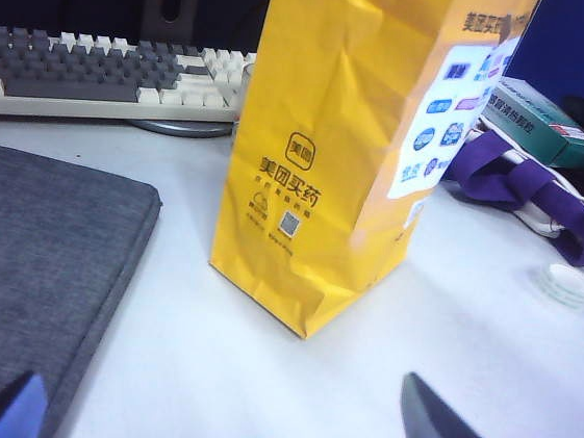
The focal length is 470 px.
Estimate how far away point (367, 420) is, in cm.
27.2
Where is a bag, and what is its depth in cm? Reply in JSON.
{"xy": [361, 126], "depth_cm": 23.5}
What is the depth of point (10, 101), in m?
0.433
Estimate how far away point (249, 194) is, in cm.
30.4
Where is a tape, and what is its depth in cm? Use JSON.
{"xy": [564, 283], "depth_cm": 42.9}
